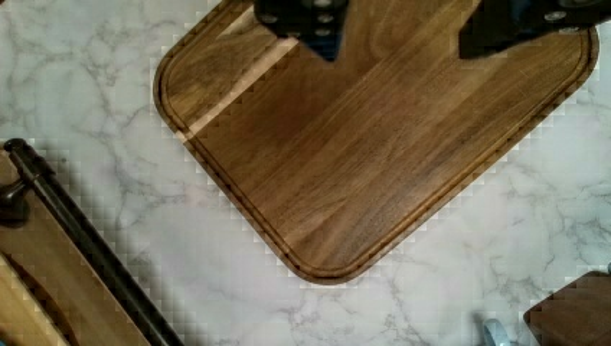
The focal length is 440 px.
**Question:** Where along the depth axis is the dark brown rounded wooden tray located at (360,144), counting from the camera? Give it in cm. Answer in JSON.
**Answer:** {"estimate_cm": 45}

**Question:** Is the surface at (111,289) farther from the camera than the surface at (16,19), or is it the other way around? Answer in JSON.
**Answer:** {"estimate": "surface at (16,19)"}

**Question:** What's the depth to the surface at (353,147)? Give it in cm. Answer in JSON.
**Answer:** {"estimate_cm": 45}

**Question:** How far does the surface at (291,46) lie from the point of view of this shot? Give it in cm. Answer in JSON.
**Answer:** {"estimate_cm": 47}

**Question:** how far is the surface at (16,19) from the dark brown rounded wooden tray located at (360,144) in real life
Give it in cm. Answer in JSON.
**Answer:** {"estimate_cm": 43}

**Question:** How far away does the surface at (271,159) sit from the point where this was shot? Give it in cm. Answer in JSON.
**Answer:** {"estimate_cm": 46}

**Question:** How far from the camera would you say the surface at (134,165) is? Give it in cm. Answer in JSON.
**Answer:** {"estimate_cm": 49}

